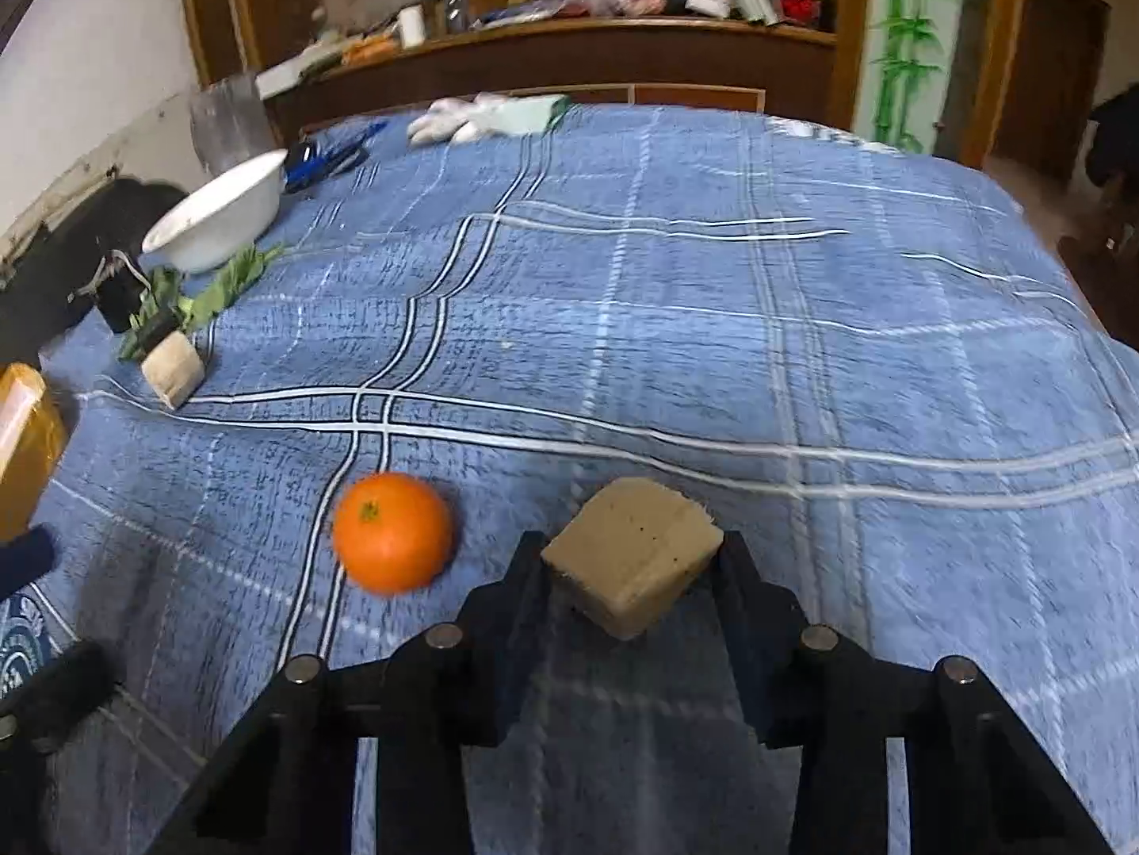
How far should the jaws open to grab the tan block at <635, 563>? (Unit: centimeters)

3

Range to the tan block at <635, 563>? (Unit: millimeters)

102

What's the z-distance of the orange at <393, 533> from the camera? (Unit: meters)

0.11

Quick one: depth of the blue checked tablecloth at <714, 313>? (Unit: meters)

0.20

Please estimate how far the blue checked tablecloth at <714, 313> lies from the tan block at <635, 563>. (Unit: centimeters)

13

